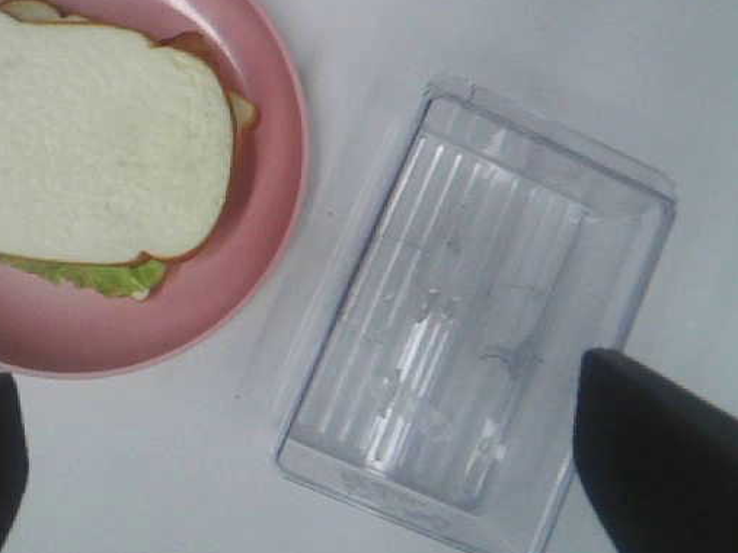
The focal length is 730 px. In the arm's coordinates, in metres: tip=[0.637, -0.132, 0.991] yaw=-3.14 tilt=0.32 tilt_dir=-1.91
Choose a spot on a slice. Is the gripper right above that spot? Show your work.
Slice: pixel (72, 143)
Going straight down, the gripper lands at: (223, 252)
Gap right in the image ≈ -0.066 m
Gap up in the image ≈ 0.051 m
Image right, in the arm's axes = (cos(yaw), sin(yaw)) = (cos(-3.14), sin(-3.14)) = (-1.000, -0.002)
Image up, in the arm's axes = (-sin(yaw), cos(yaw)) = (0.002, -1.000)
Move = gap right × image right + gap up × image up = -0.066 × (-1.000, -0.002) + 0.051 × (0.002, -1.000) = (0.066, -0.051) m
New position = tip + move = (0.637, -0.132) + (0.066, -0.051) = (0.703, -0.183) m
Distance to move = √(0.066² + (-0.051)²) = 0.083 m
Lined up (within 0.02 m)? 0.083 ≥ 0.02, so no
